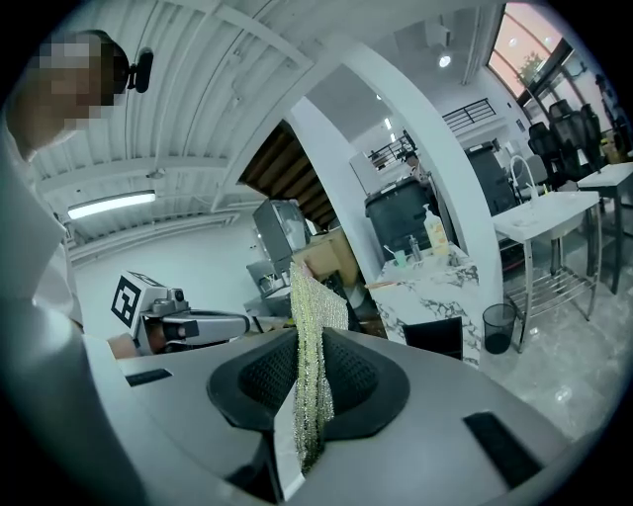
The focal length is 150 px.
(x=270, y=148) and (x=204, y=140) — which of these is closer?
(x=204, y=140)

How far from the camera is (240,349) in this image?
0.217 ft

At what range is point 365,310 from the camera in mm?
1458

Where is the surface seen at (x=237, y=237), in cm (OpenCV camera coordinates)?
(-184.6, -38.7, 342.9)

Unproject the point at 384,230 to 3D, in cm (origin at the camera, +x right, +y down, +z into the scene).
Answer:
(64.4, -20.7, 128.2)

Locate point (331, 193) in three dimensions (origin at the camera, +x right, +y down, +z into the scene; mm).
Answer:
(175, -577, 1370)

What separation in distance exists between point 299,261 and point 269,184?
6.167 ft

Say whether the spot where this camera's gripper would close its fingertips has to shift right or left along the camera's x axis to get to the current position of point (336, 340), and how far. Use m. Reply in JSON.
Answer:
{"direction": "right", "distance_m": 0.021}

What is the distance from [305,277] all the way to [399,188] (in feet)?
4.42

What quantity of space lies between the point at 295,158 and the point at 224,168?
1.11 m

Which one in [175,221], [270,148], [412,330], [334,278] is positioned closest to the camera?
[412,330]

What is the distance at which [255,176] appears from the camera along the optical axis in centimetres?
236.9

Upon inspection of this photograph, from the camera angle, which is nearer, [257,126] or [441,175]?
[441,175]

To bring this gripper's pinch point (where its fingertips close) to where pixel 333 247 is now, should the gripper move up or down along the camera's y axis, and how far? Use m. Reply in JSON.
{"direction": "up", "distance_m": 0.103}

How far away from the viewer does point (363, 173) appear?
213.7 centimetres

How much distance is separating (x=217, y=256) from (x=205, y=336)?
345.6cm

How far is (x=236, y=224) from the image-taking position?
3499mm

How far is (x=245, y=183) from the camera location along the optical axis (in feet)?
7.80

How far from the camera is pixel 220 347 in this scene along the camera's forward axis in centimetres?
6.5

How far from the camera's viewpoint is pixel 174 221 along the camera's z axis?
227.4cm

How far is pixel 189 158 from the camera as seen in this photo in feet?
4.77

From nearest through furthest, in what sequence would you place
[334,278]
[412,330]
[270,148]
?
[412,330] → [334,278] → [270,148]

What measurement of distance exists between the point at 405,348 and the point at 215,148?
2552 mm

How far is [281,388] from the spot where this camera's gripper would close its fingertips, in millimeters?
48

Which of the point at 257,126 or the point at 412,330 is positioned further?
the point at 257,126

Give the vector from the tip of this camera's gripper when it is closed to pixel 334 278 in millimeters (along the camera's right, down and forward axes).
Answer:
(186, 156, 1139)

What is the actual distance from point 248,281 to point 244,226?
1.40 metres
